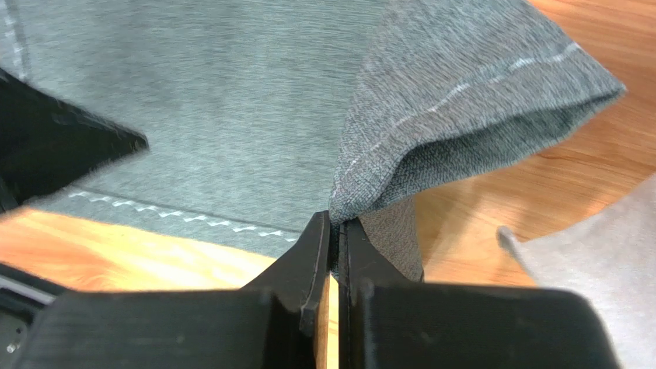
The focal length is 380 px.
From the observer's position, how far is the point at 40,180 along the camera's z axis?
19.7cm

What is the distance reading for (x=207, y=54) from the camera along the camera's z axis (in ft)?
0.915

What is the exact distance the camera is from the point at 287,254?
0.327 ft

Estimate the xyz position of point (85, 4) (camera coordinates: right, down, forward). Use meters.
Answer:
(-0.189, -0.140, 0.290)

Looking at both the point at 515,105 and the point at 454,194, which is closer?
the point at 515,105

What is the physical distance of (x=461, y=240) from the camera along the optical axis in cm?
27.6

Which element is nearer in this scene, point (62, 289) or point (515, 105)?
point (515, 105)

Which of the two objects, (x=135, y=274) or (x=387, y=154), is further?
(x=135, y=274)

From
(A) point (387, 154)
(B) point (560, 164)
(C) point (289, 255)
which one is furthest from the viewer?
(B) point (560, 164)

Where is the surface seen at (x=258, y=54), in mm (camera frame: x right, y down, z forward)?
(-50, -94, 270)

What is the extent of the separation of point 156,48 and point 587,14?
29.5 centimetres

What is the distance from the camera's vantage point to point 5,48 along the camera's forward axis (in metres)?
0.316

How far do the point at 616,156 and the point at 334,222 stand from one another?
0.215 m

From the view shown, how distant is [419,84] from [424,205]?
0.125 meters

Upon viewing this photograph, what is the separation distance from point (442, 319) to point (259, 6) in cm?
27.2

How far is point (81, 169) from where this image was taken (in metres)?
0.214

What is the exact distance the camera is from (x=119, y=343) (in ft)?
0.105

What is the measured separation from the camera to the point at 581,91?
0.154m

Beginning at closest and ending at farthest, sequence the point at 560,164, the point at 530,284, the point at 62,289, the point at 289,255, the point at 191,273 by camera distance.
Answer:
the point at 289,255, the point at 560,164, the point at 530,284, the point at 191,273, the point at 62,289

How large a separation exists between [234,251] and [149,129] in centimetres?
12.3

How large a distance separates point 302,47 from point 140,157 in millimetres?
167

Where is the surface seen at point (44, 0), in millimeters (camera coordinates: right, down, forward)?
(-225, -146, 296)

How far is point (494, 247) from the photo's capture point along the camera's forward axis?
271 mm
